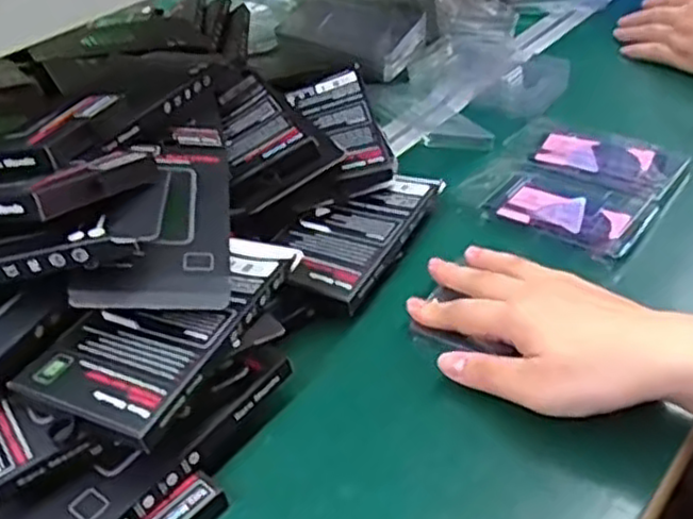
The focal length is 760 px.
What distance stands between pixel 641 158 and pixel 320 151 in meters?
0.251

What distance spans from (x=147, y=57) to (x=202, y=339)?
31.6 centimetres

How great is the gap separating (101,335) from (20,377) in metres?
0.040

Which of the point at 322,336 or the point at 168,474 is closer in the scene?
the point at 168,474

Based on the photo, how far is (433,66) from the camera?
2.298ft

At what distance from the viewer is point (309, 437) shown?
399 millimetres

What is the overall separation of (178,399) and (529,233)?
272mm

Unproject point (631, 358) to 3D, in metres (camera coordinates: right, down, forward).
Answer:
(0.135, 0.047, 0.356)

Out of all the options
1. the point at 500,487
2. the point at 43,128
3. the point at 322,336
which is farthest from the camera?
the point at 322,336

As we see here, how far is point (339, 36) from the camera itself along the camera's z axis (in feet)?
2.339

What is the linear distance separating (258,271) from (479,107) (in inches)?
12.73

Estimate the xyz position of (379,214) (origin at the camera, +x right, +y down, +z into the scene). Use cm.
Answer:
(2.2, -3.0, 50.9)

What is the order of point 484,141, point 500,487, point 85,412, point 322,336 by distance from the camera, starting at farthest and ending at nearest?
point 484,141 → point 322,336 → point 500,487 → point 85,412

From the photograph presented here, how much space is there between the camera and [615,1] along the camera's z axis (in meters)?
0.797

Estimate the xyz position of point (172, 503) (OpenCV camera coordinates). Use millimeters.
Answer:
(-81, 115, 357)

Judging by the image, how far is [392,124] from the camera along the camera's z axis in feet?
1.988

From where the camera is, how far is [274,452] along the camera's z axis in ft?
1.289

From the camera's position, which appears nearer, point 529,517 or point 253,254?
point 529,517

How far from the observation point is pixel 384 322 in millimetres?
458

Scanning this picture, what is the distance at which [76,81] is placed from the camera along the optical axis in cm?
56.7

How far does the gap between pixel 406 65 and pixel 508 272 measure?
303 millimetres

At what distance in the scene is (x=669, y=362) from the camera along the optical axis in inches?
13.76

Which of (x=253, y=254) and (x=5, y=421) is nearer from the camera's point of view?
(x=5, y=421)
